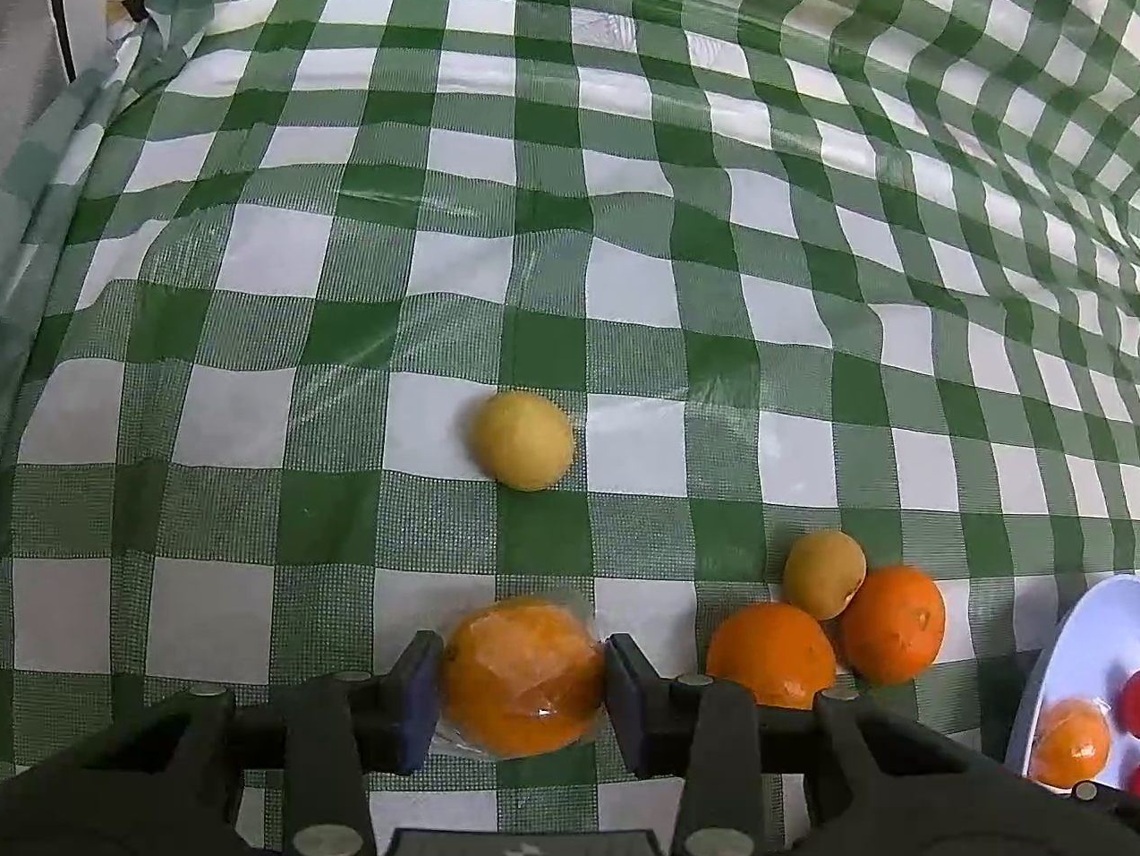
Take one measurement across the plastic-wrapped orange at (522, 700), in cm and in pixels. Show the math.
True size ≈ 3.5 cm
Edges: (522, 597), (522, 757)
Size in pixels = 757 - 597 = 160 px
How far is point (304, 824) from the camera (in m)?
0.061
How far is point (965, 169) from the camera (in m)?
0.292
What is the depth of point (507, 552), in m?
0.181
